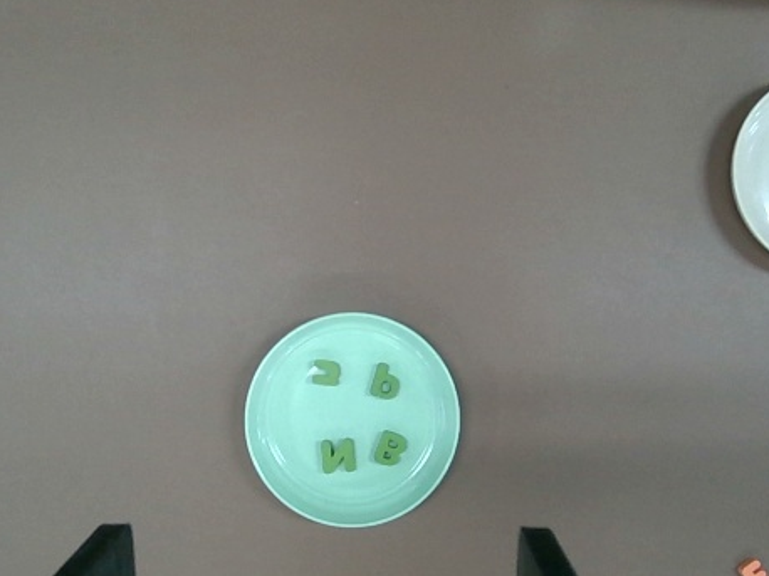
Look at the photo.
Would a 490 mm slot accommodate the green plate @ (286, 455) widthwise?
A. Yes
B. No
A
